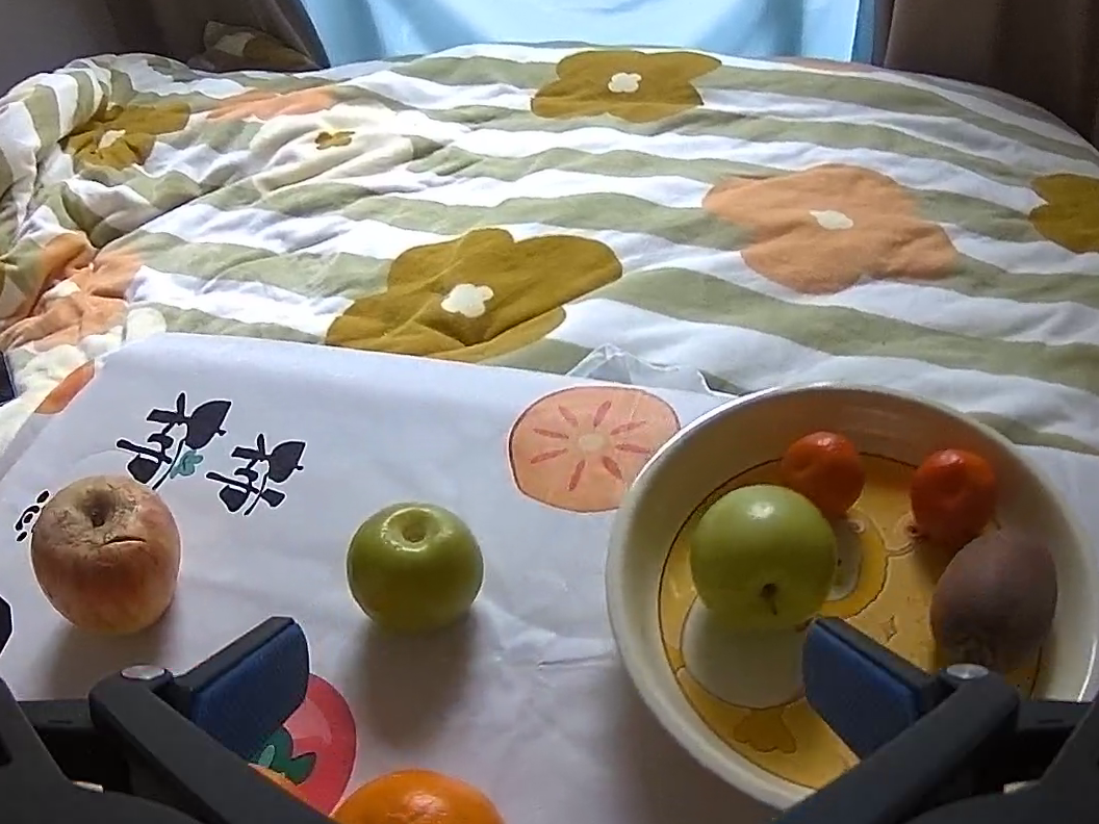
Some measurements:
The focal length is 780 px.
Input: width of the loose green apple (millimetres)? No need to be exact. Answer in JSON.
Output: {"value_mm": 54}
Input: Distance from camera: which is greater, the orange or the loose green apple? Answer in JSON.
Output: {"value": "loose green apple"}
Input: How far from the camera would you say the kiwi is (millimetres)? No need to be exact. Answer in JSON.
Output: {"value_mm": 249}
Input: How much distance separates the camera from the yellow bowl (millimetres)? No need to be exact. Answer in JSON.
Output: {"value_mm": 279}
